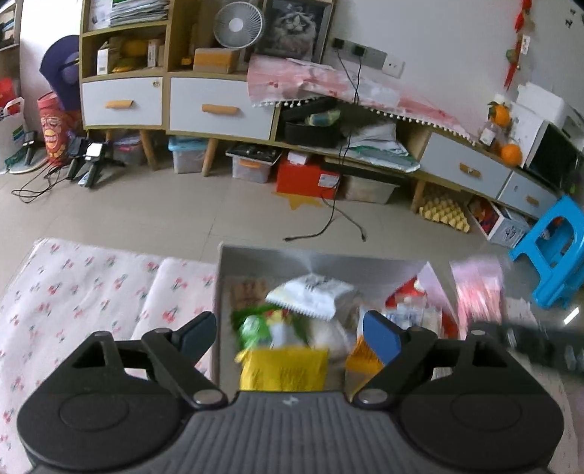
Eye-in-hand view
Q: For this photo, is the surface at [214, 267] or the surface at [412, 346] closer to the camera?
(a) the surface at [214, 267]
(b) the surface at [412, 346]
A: b
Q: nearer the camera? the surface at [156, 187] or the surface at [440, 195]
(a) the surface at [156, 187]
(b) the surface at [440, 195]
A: a
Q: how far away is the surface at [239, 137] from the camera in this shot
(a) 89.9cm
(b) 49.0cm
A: a
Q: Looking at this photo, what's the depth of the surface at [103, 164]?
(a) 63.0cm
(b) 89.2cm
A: b
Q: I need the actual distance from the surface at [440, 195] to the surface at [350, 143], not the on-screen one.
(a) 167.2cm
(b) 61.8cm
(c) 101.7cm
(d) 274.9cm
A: b
